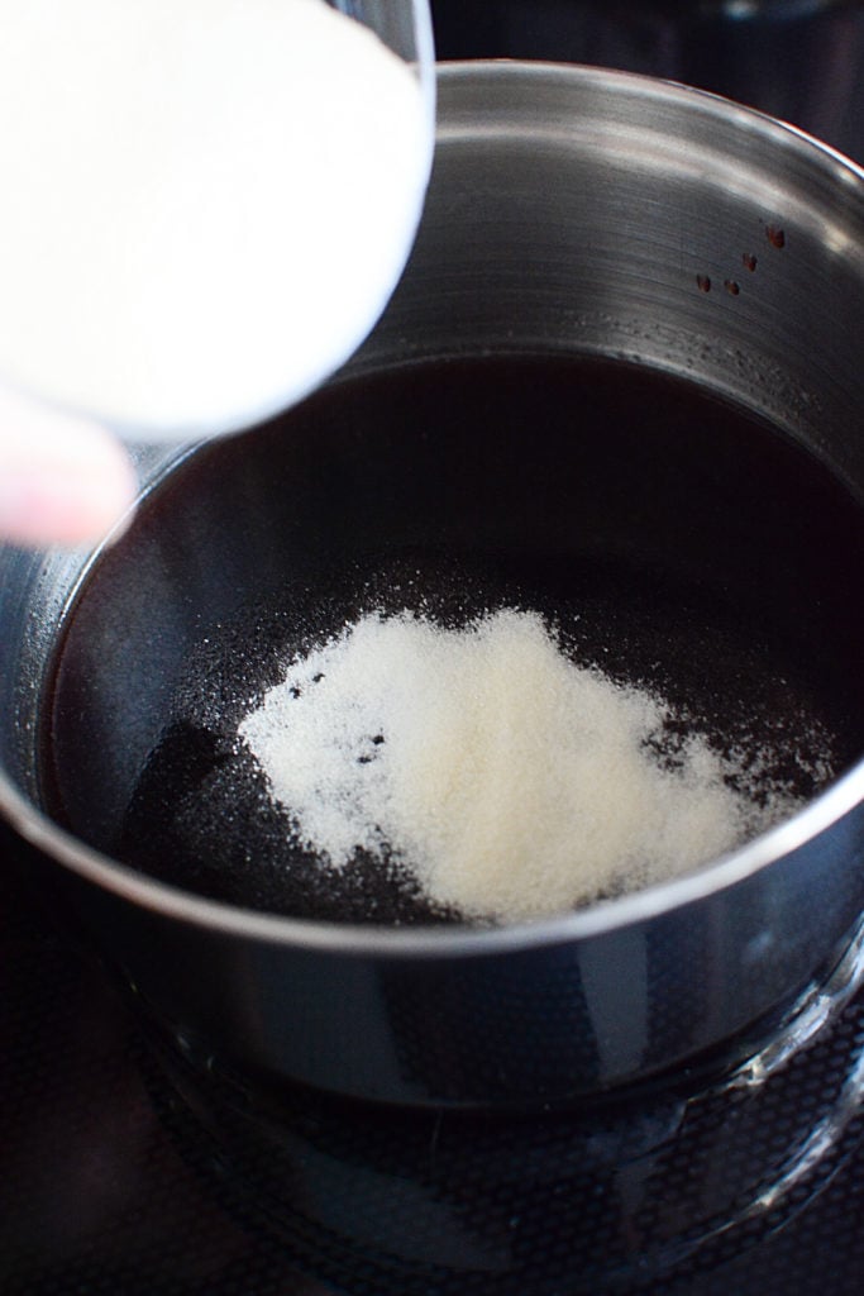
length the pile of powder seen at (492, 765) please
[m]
0.105

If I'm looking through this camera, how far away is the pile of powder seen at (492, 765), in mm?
422

